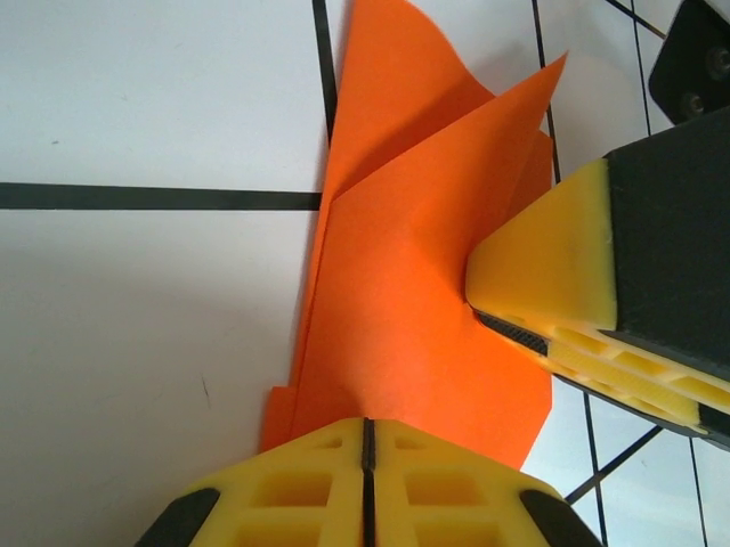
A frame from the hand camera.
the spot at (535, 238) depth from viewpoint:
9.6 centimetres
depth reading for the folded orange paper sheet @ (399, 308):
10.7 centimetres
the spot at (240, 165)-the spot at (338, 519) closer to camera:
The spot at (338, 519)
the spot at (210, 339) depth from viewpoint:
8.2 centimetres
